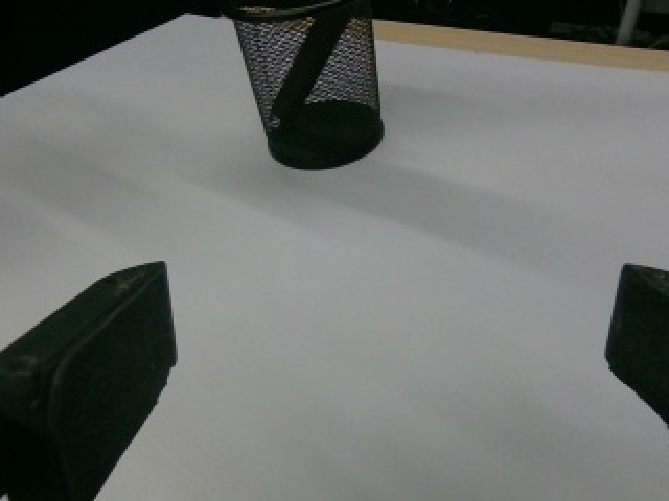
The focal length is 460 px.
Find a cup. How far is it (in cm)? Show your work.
Position in the image: (316, 88)
Endpoints: (253, 91), (377, 78)
Apparent size = √((377 - 253)² + (91 - 78)²) = 125 px
Real size ≈ 7.7 cm
Distance = focal length × real size / apparent size = 460 × 7.7 / 125 = 28.3 cm
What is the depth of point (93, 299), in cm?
7.1
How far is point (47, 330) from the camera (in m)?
0.06
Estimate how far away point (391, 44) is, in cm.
42.8
